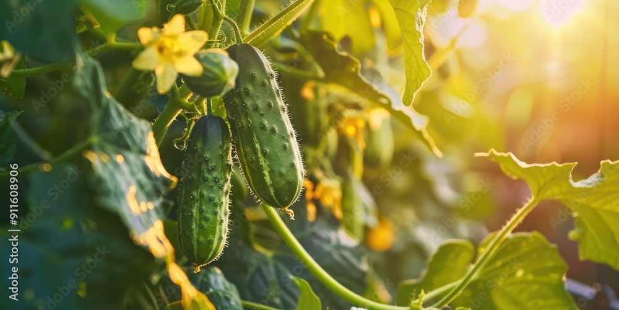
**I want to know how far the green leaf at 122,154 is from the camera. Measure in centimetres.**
55.7 centimetres from the camera.

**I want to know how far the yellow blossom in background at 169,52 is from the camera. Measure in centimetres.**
49.6 centimetres from the camera.

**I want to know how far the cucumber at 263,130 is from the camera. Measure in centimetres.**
53.3 centimetres from the camera.

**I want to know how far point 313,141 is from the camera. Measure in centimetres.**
76.5 centimetres from the camera.

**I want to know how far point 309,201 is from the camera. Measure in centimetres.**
77.5 centimetres from the camera.

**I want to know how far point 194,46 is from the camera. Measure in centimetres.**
50.0 centimetres from the camera.

